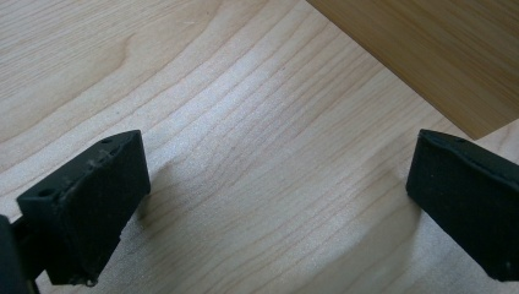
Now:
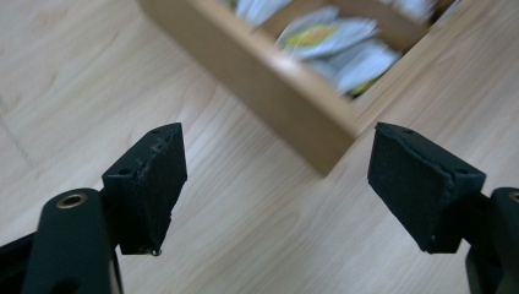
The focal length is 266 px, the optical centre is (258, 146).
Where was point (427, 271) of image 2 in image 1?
out of view
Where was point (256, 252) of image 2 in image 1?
[354, 268]
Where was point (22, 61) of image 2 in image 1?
out of view
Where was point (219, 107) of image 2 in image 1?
[282, 13]
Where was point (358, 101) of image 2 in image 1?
out of view
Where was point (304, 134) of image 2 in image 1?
[489, 28]
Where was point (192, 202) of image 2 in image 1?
[230, 160]
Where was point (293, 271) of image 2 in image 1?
out of view
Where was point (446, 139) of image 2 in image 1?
out of view
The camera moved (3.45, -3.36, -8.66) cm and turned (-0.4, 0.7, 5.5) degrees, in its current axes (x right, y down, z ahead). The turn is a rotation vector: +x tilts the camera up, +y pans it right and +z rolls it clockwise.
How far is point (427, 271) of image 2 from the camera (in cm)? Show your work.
Match in image 1: out of view, so can't triangulate
Depth by eye ≈ 16.4 cm
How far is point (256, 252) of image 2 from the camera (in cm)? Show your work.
Match in image 1: (354, 268)
Lens distortion: small
Without the rotation = (354, 268) rotated by (0.4, -0.7, -5.5) degrees = (361, 256)
Parallax in x = 361 − 256 = 105 px
Pixels from centre = 361 − 258 = 103 px
Depth = (focal length × move right − pixels from centre × move ahead) ÷ parallax = (266 × 3.45 − 103 × (-8.66)) ÷ 105 = (917.7 − (-891.98)) ÷ 105 = 1809.68 ÷ 105 = 17.2 cm
